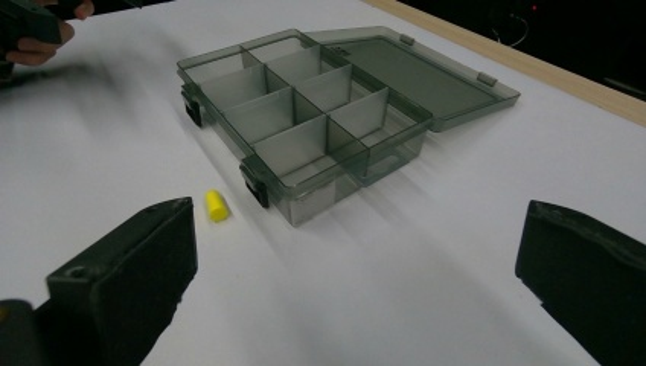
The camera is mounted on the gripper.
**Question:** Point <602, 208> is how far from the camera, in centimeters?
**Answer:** roughly 23.7 cm

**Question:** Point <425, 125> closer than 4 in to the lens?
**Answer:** no

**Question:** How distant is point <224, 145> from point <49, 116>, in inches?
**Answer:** roughly 7.1 in

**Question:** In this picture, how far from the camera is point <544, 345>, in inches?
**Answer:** roughly 6.9 in

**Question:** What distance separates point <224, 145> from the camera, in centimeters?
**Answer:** roughly 28.5 cm

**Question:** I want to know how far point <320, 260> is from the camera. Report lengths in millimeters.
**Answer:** roughly 210 mm

